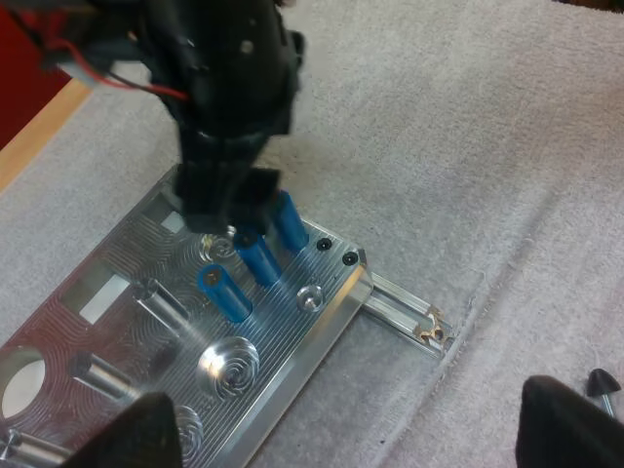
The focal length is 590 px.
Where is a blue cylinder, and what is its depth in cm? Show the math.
Pixel: (215, 282)
Endpoints: (214, 302), (235, 283)
Apparent size = √((235 - 214)² + (302 - 283)²) = 28 px
Physical size ≈ 1.7 cm
Depth = focal length · physical size / apparent size = 590 · 1.7 / 28 = 35.8 cm
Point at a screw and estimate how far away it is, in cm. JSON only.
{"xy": [324, 244], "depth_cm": 39.9}
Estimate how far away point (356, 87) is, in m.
0.548
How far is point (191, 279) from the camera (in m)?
0.408
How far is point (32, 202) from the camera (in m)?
0.566
